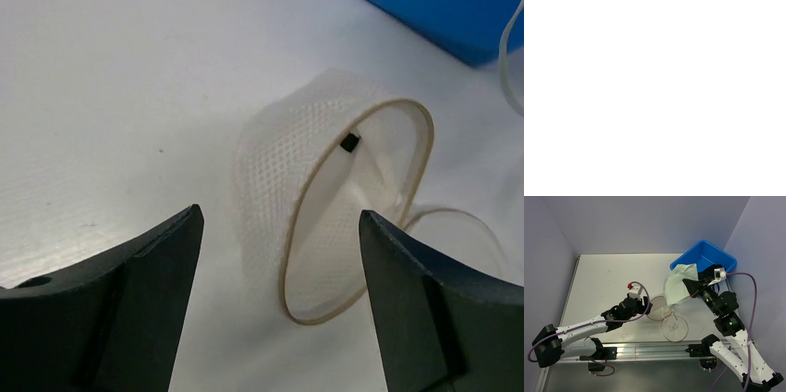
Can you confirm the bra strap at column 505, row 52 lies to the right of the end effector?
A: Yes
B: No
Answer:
A: Yes
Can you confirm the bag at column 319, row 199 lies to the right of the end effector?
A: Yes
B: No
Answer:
A: Yes
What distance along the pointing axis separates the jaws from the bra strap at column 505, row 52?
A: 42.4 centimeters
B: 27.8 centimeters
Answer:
B: 27.8 centimeters
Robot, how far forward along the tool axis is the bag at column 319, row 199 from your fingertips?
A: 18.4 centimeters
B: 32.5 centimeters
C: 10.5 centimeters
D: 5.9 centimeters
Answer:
C: 10.5 centimeters
